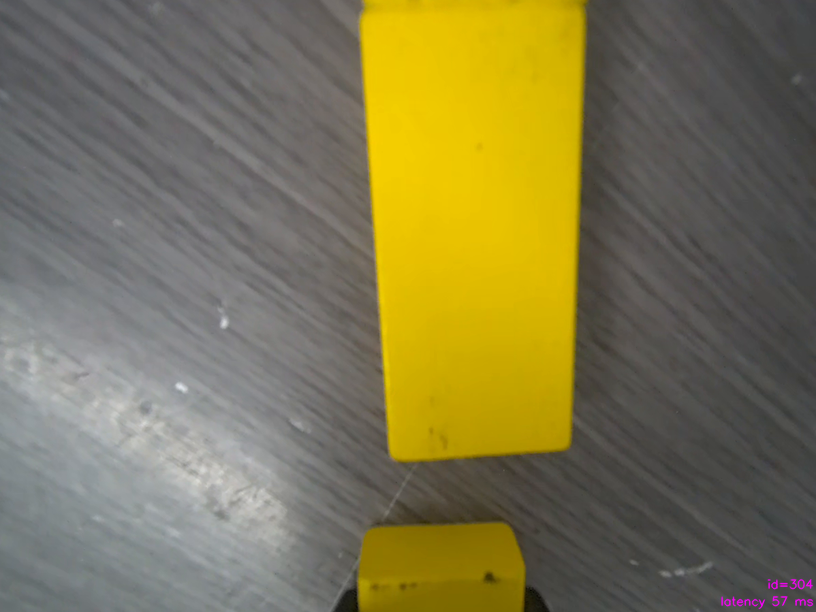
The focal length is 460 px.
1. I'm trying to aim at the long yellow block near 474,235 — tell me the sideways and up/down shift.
0.3cm to the right / 7.2cm up
